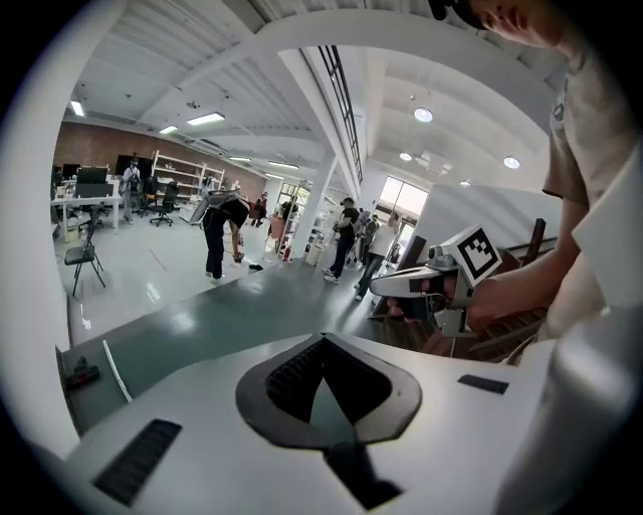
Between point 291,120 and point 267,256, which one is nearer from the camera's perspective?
point 291,120

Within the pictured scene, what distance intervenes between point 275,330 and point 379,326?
1.428 metres

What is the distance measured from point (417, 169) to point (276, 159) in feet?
20.924

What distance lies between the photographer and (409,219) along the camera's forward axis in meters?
7.168

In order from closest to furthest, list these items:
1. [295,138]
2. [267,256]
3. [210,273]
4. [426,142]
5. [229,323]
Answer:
[229,323] < [210,273] < [295,138] < [267,256] < [426,142]

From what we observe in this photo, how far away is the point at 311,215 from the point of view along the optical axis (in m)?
3.180

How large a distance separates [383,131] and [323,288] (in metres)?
7.054

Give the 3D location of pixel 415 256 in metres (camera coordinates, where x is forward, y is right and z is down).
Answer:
(1.776, 1.219, -0.030)

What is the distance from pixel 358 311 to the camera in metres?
2.177

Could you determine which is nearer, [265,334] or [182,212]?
[265,334]

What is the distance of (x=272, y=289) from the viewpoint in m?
1.930

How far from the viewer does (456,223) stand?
62.76 inches

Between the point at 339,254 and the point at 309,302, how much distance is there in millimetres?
1311

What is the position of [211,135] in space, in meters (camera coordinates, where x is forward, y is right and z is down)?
(3.110, -3.195, -3.629)

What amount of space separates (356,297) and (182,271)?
2.926 metres

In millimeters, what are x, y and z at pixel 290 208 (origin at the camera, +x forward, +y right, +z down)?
(3671, -756, -1273)

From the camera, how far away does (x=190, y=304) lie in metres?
1.130

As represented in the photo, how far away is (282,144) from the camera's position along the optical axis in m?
3.557

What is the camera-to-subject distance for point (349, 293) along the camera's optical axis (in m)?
2.684

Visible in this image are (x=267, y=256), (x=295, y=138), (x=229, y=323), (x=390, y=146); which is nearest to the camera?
(x=229, y=323)

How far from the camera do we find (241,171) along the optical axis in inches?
208.03

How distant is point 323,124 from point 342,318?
2.796 m

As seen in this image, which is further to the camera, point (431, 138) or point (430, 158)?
point (430, 158)
